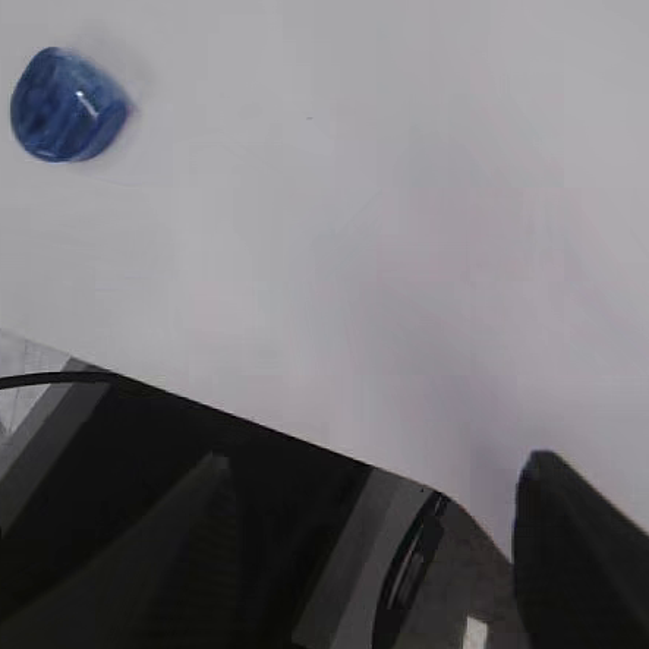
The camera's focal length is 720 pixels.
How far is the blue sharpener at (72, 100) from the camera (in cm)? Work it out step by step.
Actual size ≈ 4.3 cm
Edges: (34, 158), (95, 66)
Apparent size = √((95 - 34)² + (158 - 66)²) = 110 px
Depth = focal length · actual size / apparent size = 720 · 4.3 / 110 = 28.1 cm
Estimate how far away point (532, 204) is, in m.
0.28
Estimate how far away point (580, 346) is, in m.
0.29
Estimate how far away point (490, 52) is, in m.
0.27
